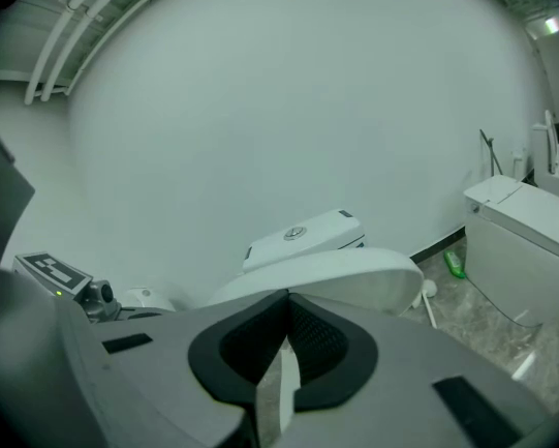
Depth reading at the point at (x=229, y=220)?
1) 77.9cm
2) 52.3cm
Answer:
1
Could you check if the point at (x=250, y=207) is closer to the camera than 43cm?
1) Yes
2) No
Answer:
2
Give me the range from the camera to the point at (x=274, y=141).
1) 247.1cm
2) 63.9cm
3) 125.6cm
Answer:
2
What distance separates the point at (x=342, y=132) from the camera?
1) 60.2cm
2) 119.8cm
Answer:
1
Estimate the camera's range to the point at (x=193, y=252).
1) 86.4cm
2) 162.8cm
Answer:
1
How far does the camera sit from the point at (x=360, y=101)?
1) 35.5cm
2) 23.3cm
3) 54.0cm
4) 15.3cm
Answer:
3
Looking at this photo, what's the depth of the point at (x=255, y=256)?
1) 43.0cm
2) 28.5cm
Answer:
1
